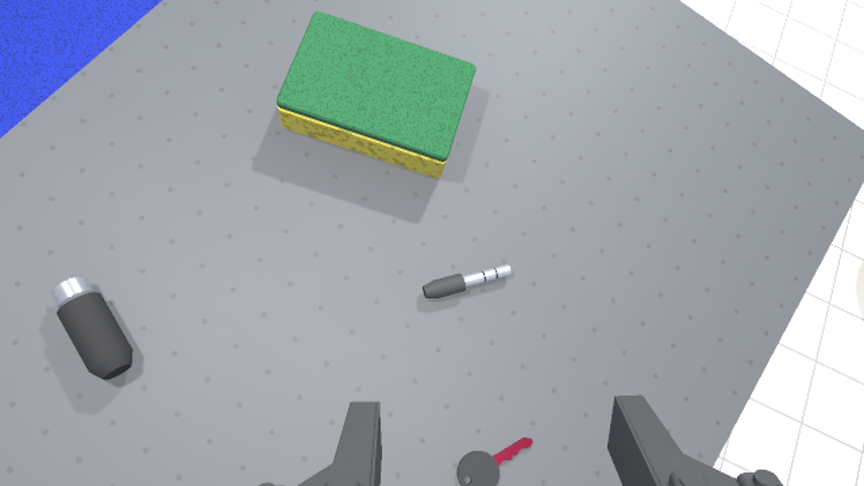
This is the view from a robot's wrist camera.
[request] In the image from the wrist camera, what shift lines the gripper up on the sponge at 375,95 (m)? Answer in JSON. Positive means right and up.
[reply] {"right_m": -0.040, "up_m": 0.035}
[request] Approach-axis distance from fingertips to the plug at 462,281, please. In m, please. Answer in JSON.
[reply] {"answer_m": 0.192}
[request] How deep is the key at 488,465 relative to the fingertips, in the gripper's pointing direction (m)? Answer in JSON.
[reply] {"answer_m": 0.133}
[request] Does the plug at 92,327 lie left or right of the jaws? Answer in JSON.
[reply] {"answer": "left"}
